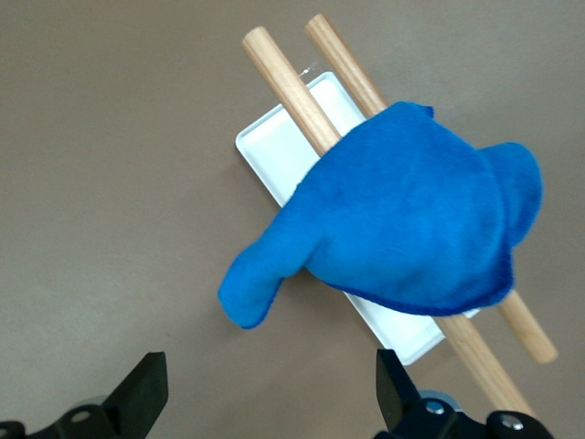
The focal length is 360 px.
- How big is the depth gap between the spot at pixel column 213, row 130 and the spot at pixel column 389, row 198?
A) 15 centimeters
B) 27 centimeters
- A
- What is the distance between the spot at pixel column 63, row 139 and the spot at pixel column 347, row 366, measured point to point?
A) 11 centimeters
B) 16 centimeters
C) 31 centimeters
D) 22 centimeters
- C
- Compute the depth of the spot at pixel column 394, row 345 in camera coordinates.
A) 16 centimeters
B) 56 centimeters
C) 9 centimeters
D) 30 centimeters
- D
